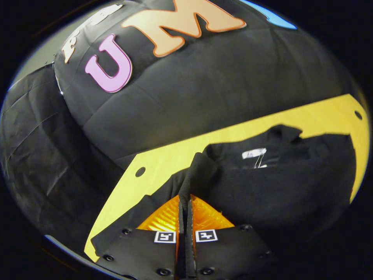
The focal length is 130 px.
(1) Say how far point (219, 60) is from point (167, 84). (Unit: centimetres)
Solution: 20.1
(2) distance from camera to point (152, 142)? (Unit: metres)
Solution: 0.617
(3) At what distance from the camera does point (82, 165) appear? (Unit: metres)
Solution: 0.536
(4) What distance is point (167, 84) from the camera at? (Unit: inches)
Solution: 16.4
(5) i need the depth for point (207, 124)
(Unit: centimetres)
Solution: 49.2
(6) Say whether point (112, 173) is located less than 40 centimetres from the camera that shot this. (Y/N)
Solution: N
